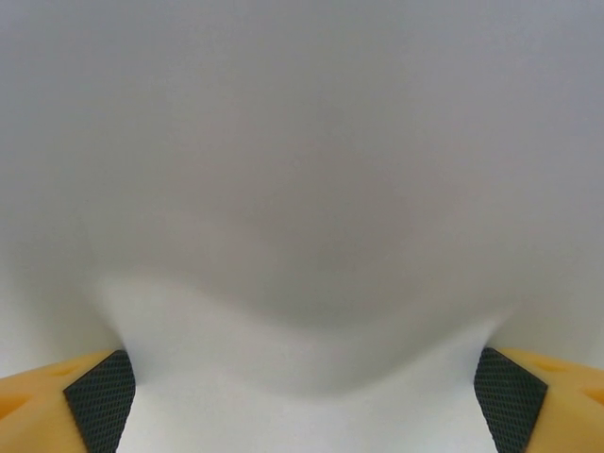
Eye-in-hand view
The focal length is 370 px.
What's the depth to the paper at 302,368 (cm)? 9.2 cm.
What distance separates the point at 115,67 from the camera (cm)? The depth is 6.3 cm.
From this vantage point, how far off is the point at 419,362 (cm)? Around 9.1 cm.
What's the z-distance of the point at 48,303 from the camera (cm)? About 8.4 cm from the camera.
